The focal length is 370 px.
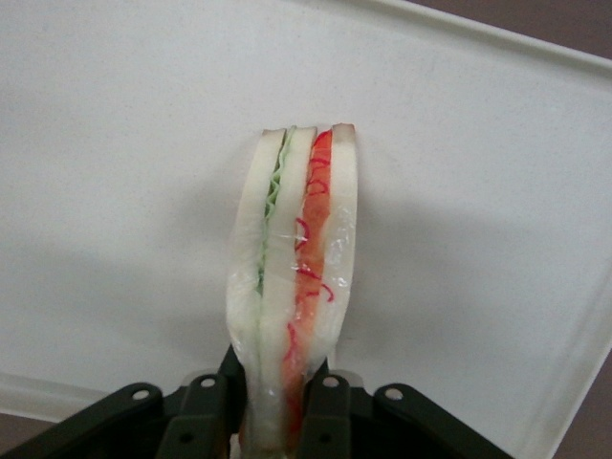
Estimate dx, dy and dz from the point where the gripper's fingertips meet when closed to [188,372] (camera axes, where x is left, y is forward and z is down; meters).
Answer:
(0.062, 0.064, 0.032)

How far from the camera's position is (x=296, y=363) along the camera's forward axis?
0.130 m

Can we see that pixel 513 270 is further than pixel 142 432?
Yes

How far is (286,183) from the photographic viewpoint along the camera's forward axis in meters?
0.164

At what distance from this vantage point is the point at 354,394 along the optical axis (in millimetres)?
118

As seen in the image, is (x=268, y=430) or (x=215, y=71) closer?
(x=268, y=430)

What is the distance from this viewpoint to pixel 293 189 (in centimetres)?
16.1

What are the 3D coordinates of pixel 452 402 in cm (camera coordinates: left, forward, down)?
(-9.2, 23.4, 10.6)

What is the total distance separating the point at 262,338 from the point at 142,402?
0.042 m

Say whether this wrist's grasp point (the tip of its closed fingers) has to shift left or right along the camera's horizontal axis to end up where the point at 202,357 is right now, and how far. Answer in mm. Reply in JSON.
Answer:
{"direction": "left", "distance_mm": 53}

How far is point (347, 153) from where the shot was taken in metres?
0.171

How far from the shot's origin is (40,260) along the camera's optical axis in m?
0.208

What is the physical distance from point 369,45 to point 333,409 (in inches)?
6.34

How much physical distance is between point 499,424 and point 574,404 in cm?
4.7

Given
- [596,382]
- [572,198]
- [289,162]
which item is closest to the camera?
[289,162]

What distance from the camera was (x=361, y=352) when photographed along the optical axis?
0.224m

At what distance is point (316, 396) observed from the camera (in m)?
0.110

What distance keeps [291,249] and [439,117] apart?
106 millimetres

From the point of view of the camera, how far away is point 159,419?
107mm

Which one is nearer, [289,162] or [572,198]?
[289,162]

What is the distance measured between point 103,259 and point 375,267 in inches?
6.03

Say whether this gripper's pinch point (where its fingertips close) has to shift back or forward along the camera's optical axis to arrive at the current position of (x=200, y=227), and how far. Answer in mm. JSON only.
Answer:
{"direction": "forward", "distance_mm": 40}

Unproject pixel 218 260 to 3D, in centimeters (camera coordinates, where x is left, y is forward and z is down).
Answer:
(5.1, 20.8, 1.5)

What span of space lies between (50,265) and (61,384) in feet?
0.261

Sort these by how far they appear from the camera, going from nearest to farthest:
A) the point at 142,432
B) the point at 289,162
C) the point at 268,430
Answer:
the point at 142,432 < the point at 268,430 < the point at 289,162

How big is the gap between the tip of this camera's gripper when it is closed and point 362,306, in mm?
69

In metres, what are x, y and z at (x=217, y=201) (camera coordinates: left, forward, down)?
(0.049, 0.199, -0.018)
